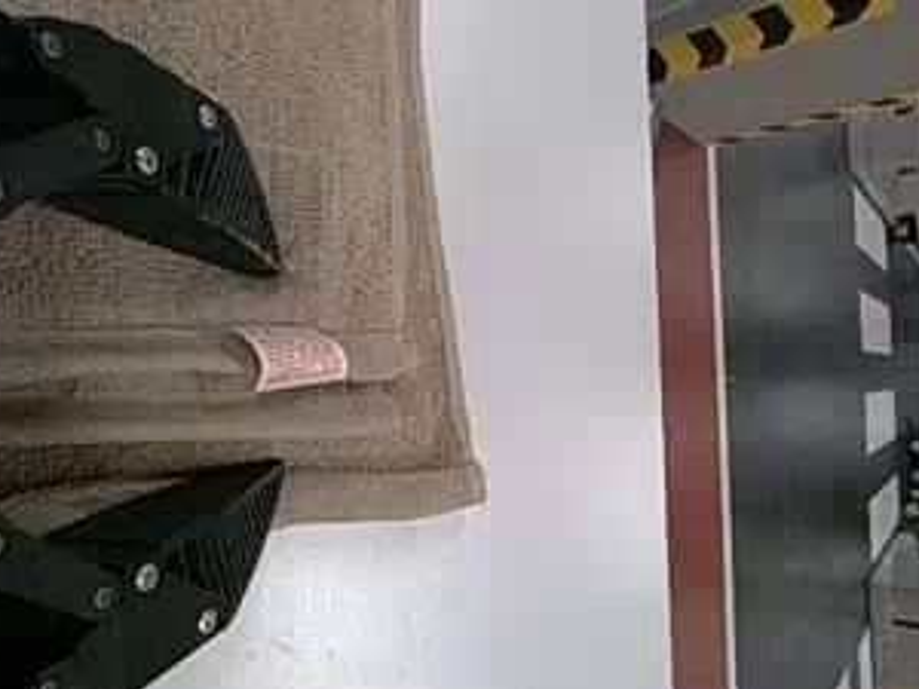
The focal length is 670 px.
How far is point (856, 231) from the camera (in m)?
6.078
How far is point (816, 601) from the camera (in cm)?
418.2
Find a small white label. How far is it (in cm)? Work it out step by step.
Pixel: (301, 356)
Edge pixels: (292, 329), (292, 387)
Size in the image = 387 - 329 = 58 px
Actual size ≈ 1.8 cm
Depth = focal length · actual size / size in the image = 670 · 1.8 / 58 = 20.8 cm
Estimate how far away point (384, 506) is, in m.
0.226
